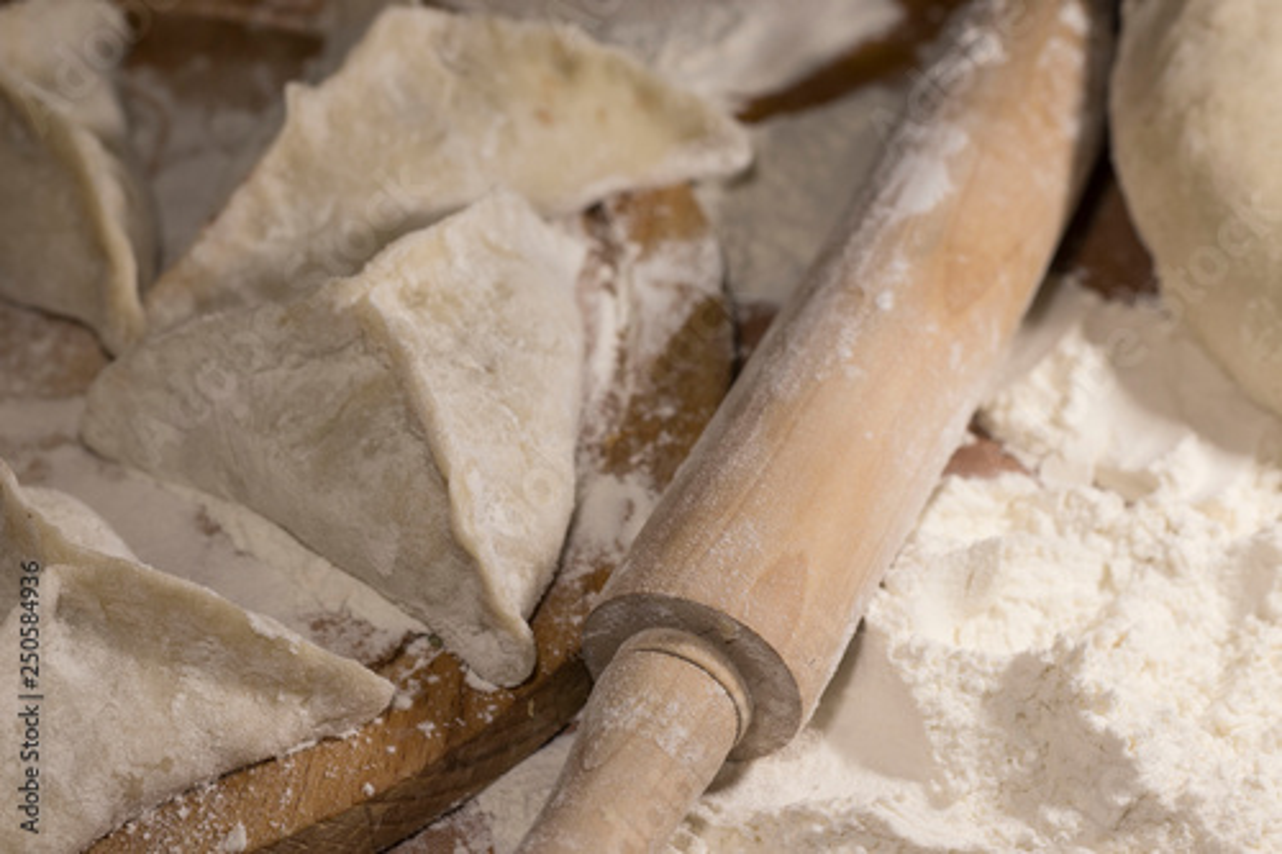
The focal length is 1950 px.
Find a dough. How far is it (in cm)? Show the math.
Position in the image: (391, 419)
Endpoints: (93, 388), (575, 439)
Size in pixels = √((575 - 93)² + (439 - 388)²) = 485 px
True size ≈ 10.5 cm
Depth = focal length × true size / size in pixels = 1950 × 10.5 / 485 = 42.2 cm
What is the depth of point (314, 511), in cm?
42.0
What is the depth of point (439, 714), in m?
0.41
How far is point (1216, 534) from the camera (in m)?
0.43
